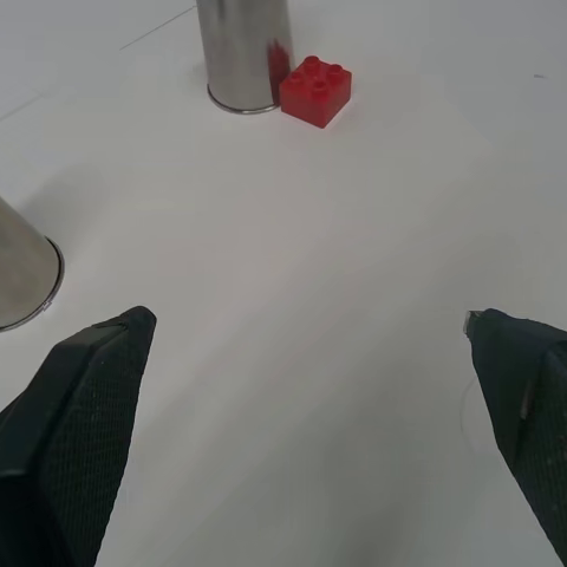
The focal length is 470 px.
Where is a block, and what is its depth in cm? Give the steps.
Position in the image: (315, 91)
Edges: (286, 78), (345, 103)
Size in pixels = √((345 - 286)² + (103 - 78)²) = 64 px
Real size ≈ 3.5 cm
Depth = focal length · real size / size in pixels = 470 · 3.5 / 64 = 25.7 cm
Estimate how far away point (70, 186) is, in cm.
25.5
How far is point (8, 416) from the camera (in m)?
0.062
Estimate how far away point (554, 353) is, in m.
0.070
